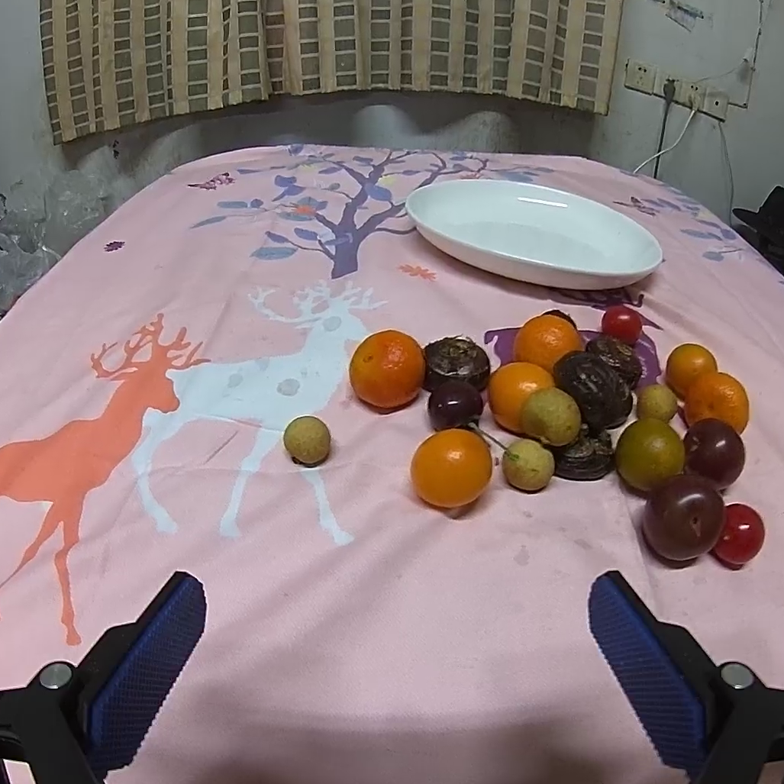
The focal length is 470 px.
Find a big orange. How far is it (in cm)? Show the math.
Location: (387, 362)
Endpoints: (370, 405), (405, 334)
Apparent size = sqrt((405 - 370)^2 + (405 - 334)^2) = 79 px
True size ≈ 4.3 cm
Depth = focal length * true size / apparent size = 470 * 4.3 / 79 = 25.6 cm
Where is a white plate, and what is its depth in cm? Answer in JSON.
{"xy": [540, 235], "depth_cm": 44.1}
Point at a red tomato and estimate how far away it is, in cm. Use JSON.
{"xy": [743, 535], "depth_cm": 17.8}
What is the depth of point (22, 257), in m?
0.845
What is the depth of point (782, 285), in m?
0.403
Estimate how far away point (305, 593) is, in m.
0.183
